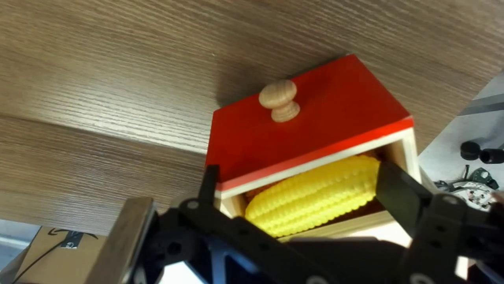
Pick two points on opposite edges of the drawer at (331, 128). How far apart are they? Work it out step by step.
Actual size ≈ 11.0 cm
Opposite edges: (207, 152), (408, 114)
Size in pixels = √((408 − 207)² + (152 − 114)²) = 205 px
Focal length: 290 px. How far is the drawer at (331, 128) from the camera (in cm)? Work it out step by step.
Depth = focal length × actual size / size in pixels = 290 × 11.0 / 205 = 15.6 cm
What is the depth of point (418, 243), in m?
0.084
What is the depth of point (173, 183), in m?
0.298
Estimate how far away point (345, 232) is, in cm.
17.1
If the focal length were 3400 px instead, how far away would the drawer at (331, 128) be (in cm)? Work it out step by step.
Depth = focal length × actual size / size in pixels = 3400 × 11.0 / 205 = 182.4 cm
